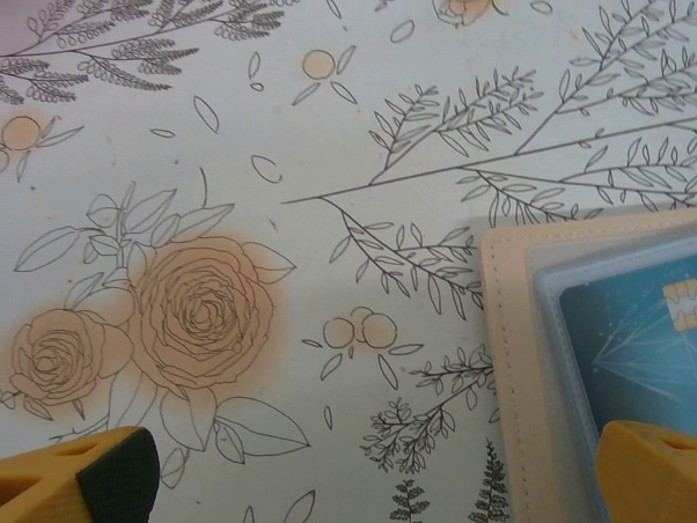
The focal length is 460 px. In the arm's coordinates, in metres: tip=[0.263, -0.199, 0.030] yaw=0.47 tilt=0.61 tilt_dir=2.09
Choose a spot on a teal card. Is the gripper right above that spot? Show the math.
Teal card: pixel (650, 348)
Where the gripper would land: (378, 429)
Offset right in the picture ≈ 0.066 m
Offset up in the picture ≈ 0.019 m
Picture right, in the arm's axes = (cos(yaw), sin(yaw)) = (cos(0.47), sin(0.47)) = (0.892, 0.453)
Picture up, in the arm's axes = (-sin(yaw), cos(yaw)) = (-0.453, 0.892)
Move = offset right × picture right + offset up × picture up = 0.066 × (0.892, 0.453) + 0.019 × (-0.453, 0.892) = (0.050, 0.047) m
Goal = tip + move = (0.263, -0.199) + (0.050, 0.047) = (0.313, -0.152) m
Distance to move = √(0.050² + 0.047²) = 0.069 m
Lined up (within 0.02 m)? 0.069 ≥ 0.02, so no
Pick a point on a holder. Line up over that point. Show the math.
Holder: pixel (516, 382)
Where the gripper would land: (378, 429)
Offset right in the picture ≈ 0.036 m
Offset up in the picture ≈ 0.011 m
Picture right, in the arm's axes = (cos(yaw), sin(yaw)) = (cos(0.47), sin(0.47)) = (0.892, 0.453)
Picture up, in the arm's axes = (-sin(yaw), cos(yaw)) = (-0.453, 0.892)
Move = offset right × picture right + offset up × picture up = 0.036 × (0.892, 0.453) + 0.011 × (-0.453, 0.892) = (0.027, 0.026) m
Goal = tip + move = (0.263, -0.199) + (0.027, 0.026) = (0.290, -0.173) m
Distance to move = √(0.027² + 0.026²) = 0.037 m
Already lined up (within 0.02 m)? 0.037 ≥ 0.02, so no
